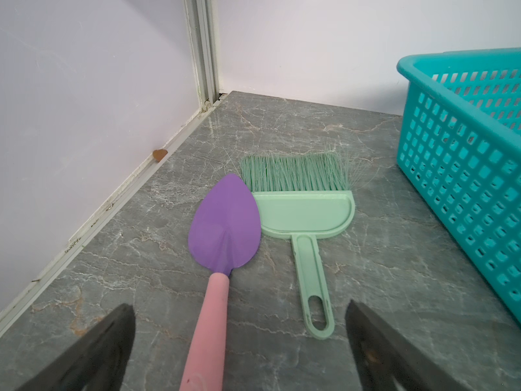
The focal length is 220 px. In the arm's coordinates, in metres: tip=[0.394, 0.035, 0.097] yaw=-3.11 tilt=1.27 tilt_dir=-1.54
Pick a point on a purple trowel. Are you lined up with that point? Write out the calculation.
Purple trowel: at (225, 223)
Where the gripper would land if lowered vertically: (239, 361)
Gap right in the image ≈ -0.013 m
Gap up in the image ≈ 0.108 m
Image right, in the arm's axes = (cos(yaw), sin(yaw)) = (cos(-3.11), sin(-3.11)) = (-1.000, -0.032)
Image up, in the arm's axes = (-sin(yaw), cos(yaw)) = (0.032, -1.000)
Move = gap right × image right + gap up × image up = -0.013 × (-1.000, -0.032) + 0.108 × (0.032, -1.000) = (0.016, -0.108) m
Target = tip + move = (0.394, 0.035) + (0.016, -0.108) = (0.410, -0.073) m
Distance to move = √(0.016² + (-0.108)²) = 0.109 m
Lined up (within 0.02 m)? 0.109 ≥ 0.02, so no
